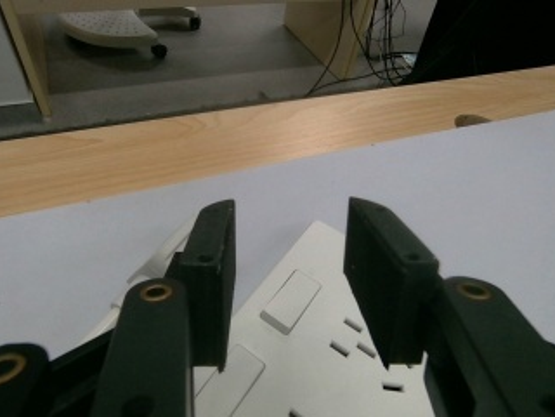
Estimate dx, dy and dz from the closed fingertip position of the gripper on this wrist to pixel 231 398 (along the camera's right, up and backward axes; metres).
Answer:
(-0.019, -0.059, -0.017)

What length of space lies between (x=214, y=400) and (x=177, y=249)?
6.1 centimetres

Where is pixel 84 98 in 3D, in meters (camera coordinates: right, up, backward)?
(-0.735, 0.418, -1.378)

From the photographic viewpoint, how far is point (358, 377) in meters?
0.145

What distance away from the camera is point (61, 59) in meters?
1.537

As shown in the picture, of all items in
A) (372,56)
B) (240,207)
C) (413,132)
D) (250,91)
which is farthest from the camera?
(372,56)

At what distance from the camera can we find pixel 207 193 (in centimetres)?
23.2

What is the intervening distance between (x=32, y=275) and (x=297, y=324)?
131mm

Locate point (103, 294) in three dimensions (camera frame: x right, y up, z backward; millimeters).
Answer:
(-84, -41, -176)

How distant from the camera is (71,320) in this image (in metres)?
0.166

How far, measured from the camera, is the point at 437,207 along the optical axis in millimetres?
254

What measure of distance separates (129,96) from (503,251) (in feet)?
4.794

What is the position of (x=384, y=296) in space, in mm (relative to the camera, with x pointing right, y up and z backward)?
(23, -19, -83)

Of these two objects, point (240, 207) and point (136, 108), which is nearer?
point (240, 207)

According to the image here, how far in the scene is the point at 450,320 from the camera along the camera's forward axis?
6.7cm

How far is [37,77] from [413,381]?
54.27 inches

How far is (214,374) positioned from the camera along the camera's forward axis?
13.6cm

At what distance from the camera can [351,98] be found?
378mm

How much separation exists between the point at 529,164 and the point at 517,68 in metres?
0.997

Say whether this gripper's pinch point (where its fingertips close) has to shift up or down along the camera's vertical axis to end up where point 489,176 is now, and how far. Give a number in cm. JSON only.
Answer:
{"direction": "up", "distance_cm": 3.1}

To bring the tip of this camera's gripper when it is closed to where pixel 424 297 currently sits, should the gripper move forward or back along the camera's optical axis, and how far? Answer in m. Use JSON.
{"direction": "back", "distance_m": 0.038}

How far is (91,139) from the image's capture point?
0.282m

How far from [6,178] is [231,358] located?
0.693ft

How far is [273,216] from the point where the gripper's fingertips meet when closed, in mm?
113

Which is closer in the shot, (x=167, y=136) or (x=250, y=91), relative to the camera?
(x=167, y=136)

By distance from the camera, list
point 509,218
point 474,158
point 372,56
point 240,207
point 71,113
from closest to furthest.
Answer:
point 240,207 → point 509,218 → point 474,158 → point 71,113 → point 372,56
